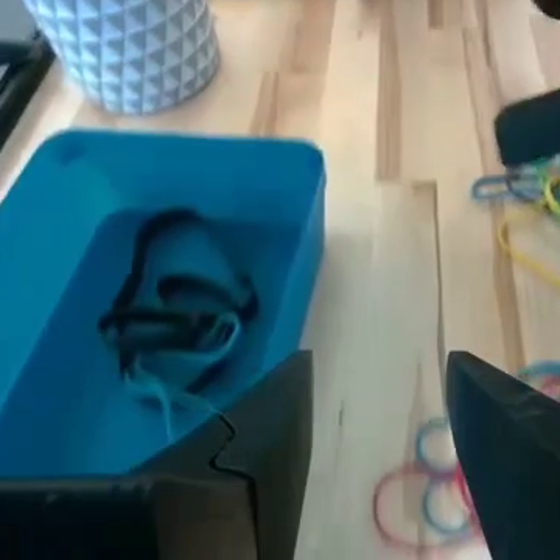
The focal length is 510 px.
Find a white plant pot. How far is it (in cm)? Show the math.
Location: (136, 45)
Edge pixels: (58, 57), (218, 57)
Size in pixels = 218 - 58 = 160 px
Physical size ≈ 12.5 cm
Distance from the camera = focal length * physical size / size in pixels = 510 * 12.5 / 160 = 39.8 cm
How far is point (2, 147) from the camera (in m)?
0.423
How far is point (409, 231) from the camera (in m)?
0.332
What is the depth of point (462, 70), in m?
0.411
